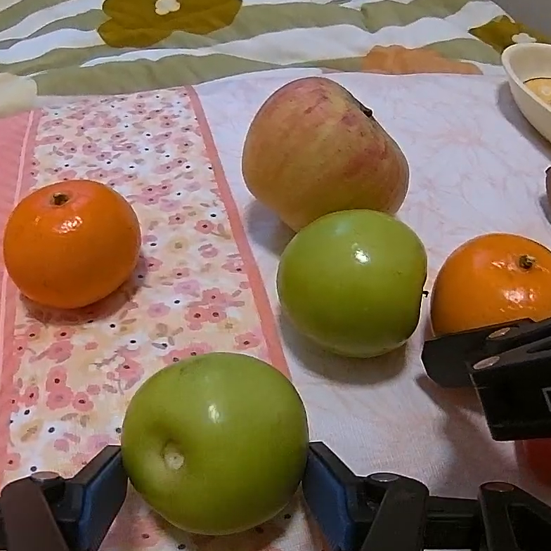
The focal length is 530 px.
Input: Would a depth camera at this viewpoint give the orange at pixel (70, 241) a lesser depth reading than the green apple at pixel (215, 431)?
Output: no
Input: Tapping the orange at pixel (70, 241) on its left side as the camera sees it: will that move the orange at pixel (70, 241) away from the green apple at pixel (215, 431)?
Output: no
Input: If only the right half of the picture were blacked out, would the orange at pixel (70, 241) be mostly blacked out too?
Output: no
